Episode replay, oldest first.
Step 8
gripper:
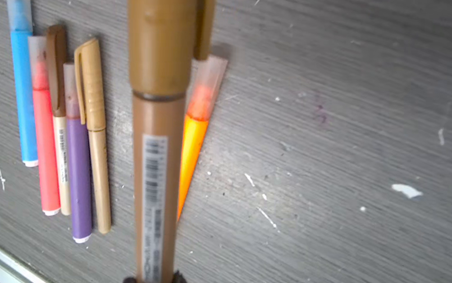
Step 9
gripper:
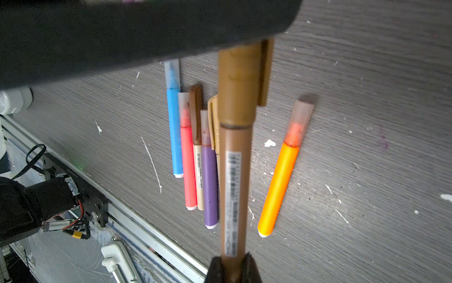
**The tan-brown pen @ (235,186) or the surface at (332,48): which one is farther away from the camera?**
the surface at (332,48)

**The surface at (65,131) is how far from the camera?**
15.4 inches

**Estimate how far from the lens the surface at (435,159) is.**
5.4 inches

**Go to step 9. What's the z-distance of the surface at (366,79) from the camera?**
5.8 inches

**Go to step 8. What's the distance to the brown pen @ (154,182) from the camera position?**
2.6 inches

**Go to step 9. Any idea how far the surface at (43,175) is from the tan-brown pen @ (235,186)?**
22.7 inches

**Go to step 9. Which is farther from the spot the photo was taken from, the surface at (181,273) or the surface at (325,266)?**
the surface at (181,273)

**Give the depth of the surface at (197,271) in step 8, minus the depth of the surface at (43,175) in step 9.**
-9.4 inches

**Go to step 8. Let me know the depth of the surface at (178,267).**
9.2 inches

